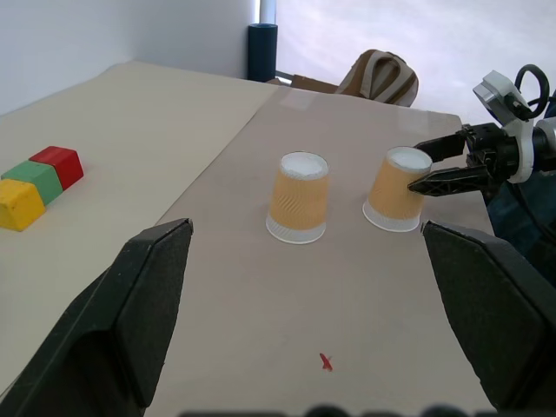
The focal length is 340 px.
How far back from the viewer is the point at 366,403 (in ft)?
0.84

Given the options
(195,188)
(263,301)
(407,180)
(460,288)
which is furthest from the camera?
(195,188)

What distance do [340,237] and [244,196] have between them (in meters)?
0.14

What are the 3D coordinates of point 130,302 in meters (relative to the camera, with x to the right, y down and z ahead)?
(-0.028, 0.017, 0.063)

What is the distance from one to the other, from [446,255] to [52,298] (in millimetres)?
346

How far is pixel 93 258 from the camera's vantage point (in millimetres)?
355

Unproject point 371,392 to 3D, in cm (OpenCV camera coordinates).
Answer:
(7.1, 13.9, 26.2)

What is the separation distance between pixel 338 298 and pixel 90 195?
33.5 cm

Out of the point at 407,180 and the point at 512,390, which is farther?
the point at 407,180

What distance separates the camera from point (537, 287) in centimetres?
6.5

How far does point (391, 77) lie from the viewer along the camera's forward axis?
1.22 m

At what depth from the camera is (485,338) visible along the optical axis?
74 mm

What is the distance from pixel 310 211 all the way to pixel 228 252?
0.10m

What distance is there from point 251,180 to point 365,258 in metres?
0.20

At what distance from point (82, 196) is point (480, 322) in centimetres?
46.8

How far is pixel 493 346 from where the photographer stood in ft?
0.23

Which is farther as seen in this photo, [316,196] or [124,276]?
[316,196]

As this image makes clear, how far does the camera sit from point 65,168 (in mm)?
435

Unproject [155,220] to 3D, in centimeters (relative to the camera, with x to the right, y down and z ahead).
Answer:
(-14.6, 1.0, 40.8)

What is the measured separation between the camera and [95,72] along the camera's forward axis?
31.45 inches

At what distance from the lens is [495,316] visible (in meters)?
0.07

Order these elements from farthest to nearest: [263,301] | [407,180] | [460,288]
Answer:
[407,180] > [263,301] > [460,288]

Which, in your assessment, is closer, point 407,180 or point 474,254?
point 474,254
